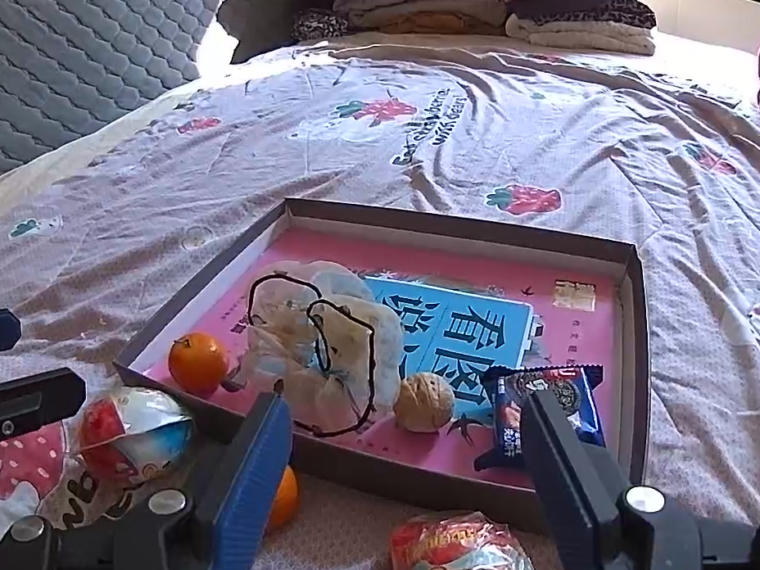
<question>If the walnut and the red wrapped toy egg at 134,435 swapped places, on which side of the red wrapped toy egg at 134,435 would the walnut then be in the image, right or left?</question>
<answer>left</answer>
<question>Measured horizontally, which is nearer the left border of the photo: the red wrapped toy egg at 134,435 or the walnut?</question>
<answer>the red wrapped toy egg</answer>
